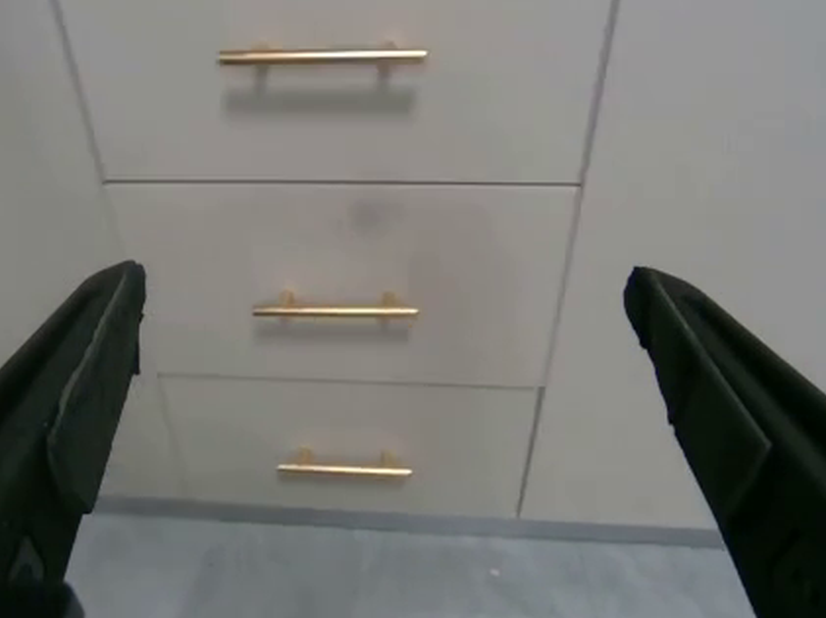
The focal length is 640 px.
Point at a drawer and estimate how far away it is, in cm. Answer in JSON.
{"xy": [473, 116], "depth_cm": 50.9}
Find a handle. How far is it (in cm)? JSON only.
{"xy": [391, 310], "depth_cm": 61.6}
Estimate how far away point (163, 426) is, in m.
0.768
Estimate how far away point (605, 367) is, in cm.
65.8
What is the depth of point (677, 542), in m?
0.818
